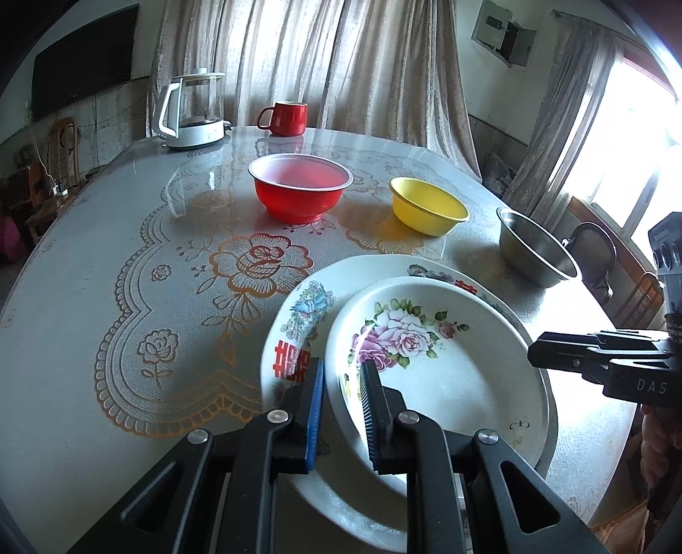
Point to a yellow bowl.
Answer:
[426,209]

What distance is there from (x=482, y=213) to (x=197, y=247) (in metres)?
0.498

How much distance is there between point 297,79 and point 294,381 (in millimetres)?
1836

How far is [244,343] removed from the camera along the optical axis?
0.169 meters

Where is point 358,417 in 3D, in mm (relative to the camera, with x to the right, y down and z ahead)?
(9, 59, 119)

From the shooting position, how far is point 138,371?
13.2cm

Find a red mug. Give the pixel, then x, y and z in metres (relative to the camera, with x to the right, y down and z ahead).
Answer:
(283, 116), at (-0.133, -0.428, 0.504)

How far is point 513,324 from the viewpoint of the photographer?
0.580 feet

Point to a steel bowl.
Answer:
(534, 252)

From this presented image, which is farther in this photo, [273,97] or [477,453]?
[273,97]

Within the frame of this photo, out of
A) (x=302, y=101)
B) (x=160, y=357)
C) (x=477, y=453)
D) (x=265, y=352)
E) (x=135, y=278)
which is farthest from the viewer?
(x=302, y=101)

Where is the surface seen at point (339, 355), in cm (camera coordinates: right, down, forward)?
(0.0, 2.9, 12.9)

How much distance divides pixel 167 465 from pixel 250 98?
72.80 inches

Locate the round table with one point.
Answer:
(85, 298)

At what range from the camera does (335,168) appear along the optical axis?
293 millimetres

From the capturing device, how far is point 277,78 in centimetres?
116.4

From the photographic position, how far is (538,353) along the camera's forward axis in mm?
133

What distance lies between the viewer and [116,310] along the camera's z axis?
0.156m

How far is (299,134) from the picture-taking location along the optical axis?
0.556 metres

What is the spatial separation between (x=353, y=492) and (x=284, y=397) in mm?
49

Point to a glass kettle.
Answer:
[192,113]

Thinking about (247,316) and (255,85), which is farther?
(255,85)

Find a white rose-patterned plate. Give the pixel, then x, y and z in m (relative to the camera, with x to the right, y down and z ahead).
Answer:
(426, 375), at (0.056, 0.051, 0.158)
